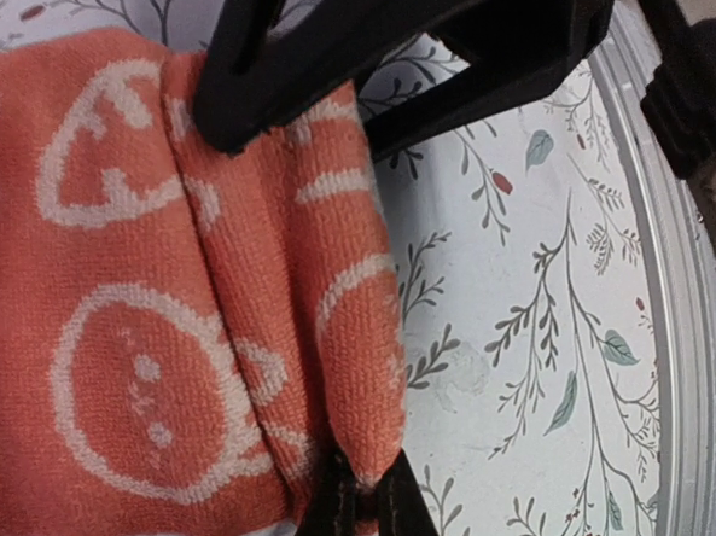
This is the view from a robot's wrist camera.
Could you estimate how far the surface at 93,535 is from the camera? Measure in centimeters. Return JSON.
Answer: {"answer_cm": 6.9}
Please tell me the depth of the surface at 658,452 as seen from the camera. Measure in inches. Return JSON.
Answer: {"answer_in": 6.5}
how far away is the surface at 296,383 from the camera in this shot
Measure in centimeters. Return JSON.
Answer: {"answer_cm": 8.4}
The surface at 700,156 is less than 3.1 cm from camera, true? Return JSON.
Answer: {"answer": false}
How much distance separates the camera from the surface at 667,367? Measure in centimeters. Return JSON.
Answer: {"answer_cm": 17.7}
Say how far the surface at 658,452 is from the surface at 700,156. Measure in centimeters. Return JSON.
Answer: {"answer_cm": 18.2}
